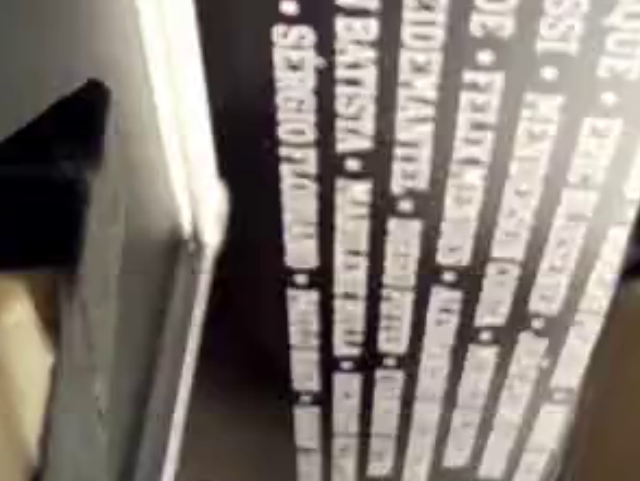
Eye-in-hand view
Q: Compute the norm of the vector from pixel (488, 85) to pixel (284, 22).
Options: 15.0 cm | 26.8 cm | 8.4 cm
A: 15.0 cm
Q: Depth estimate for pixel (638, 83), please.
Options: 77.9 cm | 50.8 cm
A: 77.9 cm
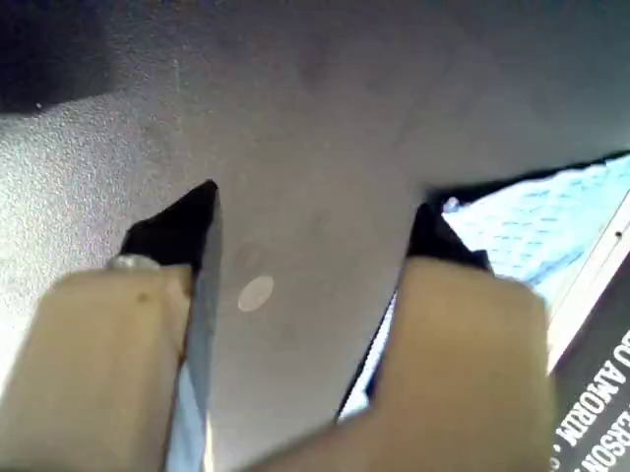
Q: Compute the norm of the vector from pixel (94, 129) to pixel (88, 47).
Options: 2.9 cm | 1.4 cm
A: 2.9 cm
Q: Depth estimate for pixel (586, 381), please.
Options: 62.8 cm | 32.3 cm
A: 62.8 cm
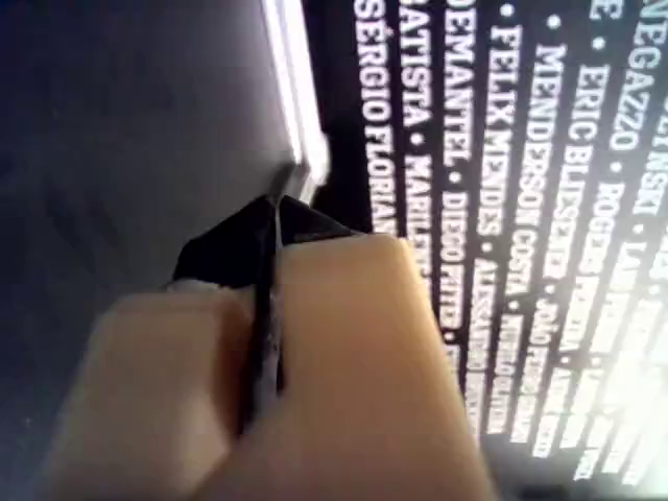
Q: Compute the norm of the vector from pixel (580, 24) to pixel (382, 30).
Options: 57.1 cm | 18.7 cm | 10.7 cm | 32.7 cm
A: 18.7 cm
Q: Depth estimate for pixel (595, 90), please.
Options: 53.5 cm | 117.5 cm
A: 53.5 cm
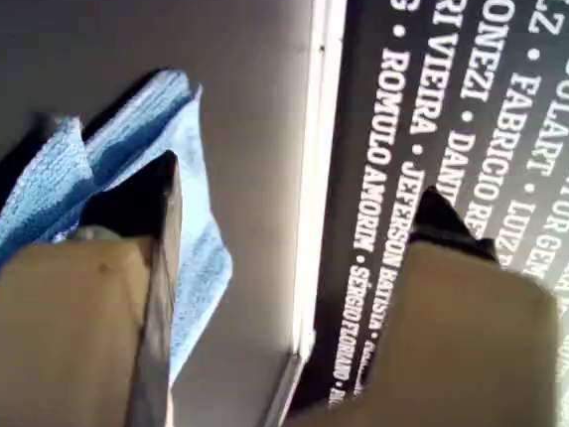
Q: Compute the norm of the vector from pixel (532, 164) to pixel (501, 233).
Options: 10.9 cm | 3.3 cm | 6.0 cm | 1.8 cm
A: 10.9 cm
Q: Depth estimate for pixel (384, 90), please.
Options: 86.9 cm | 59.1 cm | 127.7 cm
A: 59.1 cm
